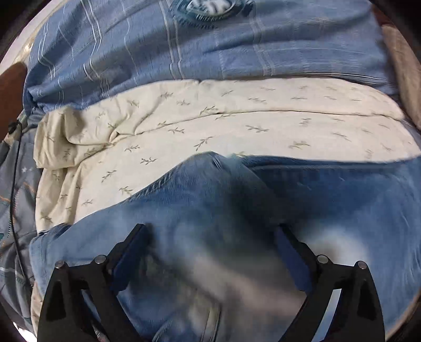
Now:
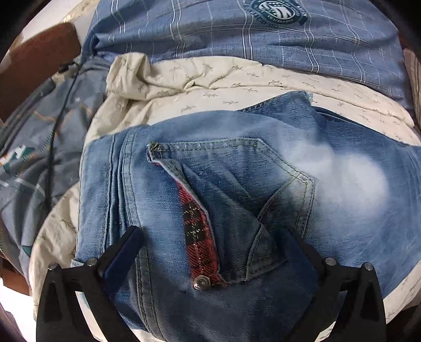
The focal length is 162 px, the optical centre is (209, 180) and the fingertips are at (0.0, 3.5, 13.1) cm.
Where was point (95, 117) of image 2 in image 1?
[37, 197]
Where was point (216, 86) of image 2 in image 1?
[141, 130]
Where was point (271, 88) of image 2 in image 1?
[203, 120]
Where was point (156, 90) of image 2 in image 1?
[82, 150]
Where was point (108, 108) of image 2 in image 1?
[45, 183]
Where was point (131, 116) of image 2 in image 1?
[66, 187]
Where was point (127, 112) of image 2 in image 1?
[63, 182]
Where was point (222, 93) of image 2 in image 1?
[144, 143]
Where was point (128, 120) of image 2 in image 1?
[64, 192]
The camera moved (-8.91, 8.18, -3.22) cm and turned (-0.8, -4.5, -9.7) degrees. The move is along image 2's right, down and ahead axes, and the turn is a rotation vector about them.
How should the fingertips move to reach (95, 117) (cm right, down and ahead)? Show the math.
Same point in image 1: (37, 197)
Lens distortion: too large to triangulate
Depth by eye ≈ 20.6 cm
Right of the camera ≈ -19.3 cm
Down from the camera ≈ -10.6 cm
From the fingertips = (right, down, depth) - fingertips = (-19.3, -10.6, 20.6) - (0.0, 3.5, 13.1) = (-19.3, -14.1, 7.5) cm
Between the fingers? no
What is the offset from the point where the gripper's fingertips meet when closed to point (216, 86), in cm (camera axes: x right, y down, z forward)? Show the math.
Same point in image 1: (141, 130)
Lens distortion: too large to triangulate
Depth by eye ≈ 27.2 cm
Right of the camera ≈ 1.3 cm
Down from the camera ≈ -18.2 cm
From the fingertips = (right, down, depth) - fingertips = (1.3, -18.2, 27.2) - (0.0, 3.5, 13.1) = (1.3, -21.7, 14.1) cm
Between the fingers? no
